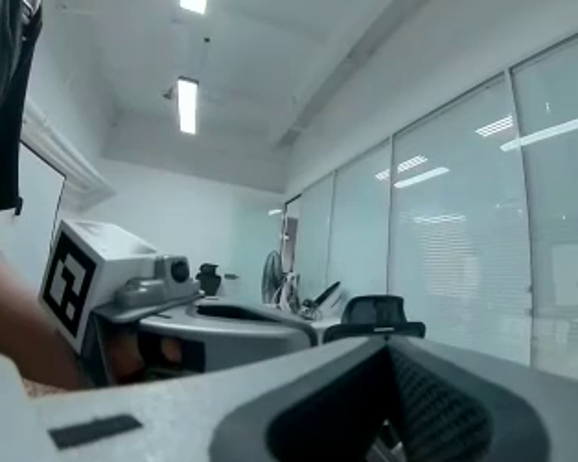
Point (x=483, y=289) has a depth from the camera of 3.8 ft.
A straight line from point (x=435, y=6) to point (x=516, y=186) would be 5.7 ft long.
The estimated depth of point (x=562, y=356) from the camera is 2.4 ft.
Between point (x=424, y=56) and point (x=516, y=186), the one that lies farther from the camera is point (x=424, y=56).
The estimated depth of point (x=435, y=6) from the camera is 5.2 ft.
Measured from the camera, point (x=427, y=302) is 5.0 ft away.
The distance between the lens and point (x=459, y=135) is 4.4 ft.
